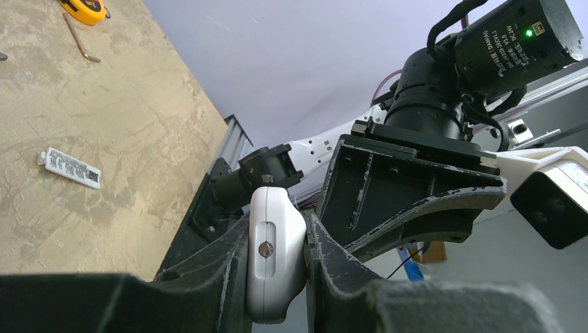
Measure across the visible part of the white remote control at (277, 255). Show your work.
Physical span ≈ 1.8 cm
Edge pixels: (249, 254), (303, 256)
Span in pixels = √((303 − 249)² + (256 − 254)²) = 54 px
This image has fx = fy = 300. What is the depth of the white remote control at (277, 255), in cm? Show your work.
Distance = focal length × physical span ÷ span in pixels = 300 × 1.8 ÷ 54 = 10.0 cm
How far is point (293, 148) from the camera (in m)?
0.473
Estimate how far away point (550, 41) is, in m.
0.170
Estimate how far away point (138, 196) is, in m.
0.354
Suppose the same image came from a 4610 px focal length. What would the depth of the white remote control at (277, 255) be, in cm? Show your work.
Distance = focal length × physical span ÷ span in pixels = 4610 × 1.8 ÷ 54 = 153.7 cm
